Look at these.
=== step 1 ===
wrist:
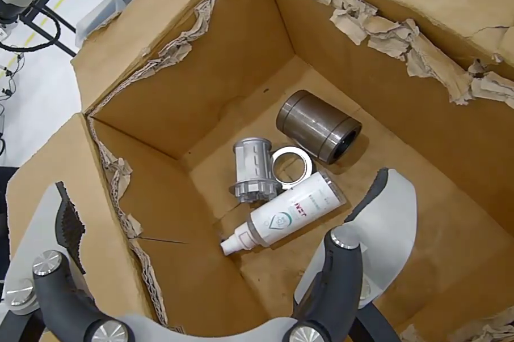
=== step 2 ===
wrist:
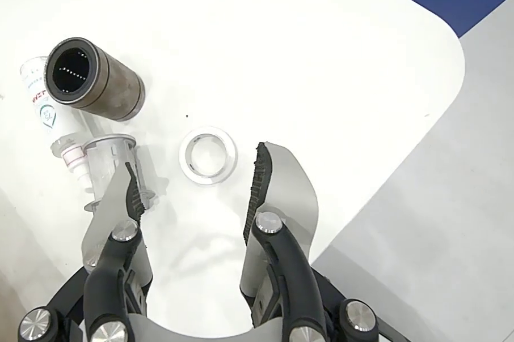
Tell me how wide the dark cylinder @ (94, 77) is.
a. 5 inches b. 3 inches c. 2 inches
c
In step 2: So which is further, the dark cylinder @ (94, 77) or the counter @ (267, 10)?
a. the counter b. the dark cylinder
a
